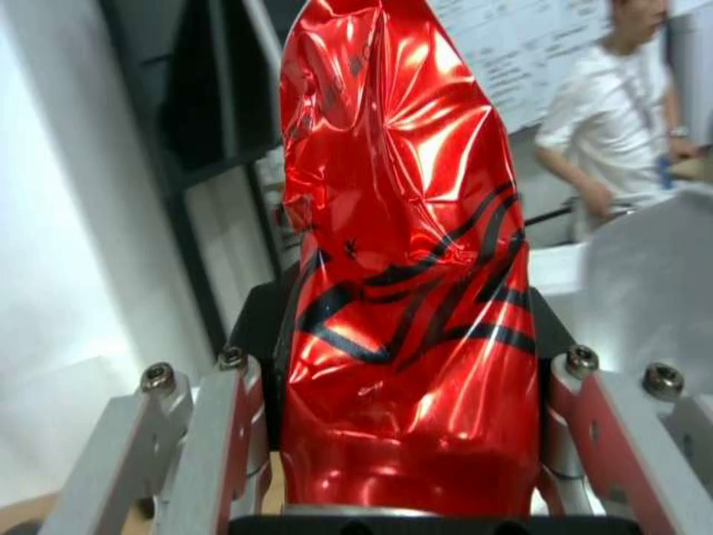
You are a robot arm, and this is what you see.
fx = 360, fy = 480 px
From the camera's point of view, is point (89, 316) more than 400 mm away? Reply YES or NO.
YES
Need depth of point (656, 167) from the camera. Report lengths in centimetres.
141.0 cm
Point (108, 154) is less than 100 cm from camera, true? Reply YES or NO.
YES
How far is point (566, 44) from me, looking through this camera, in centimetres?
214.4 cm
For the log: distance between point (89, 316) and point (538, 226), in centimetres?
263.1 cm
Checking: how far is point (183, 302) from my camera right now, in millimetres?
850 mm
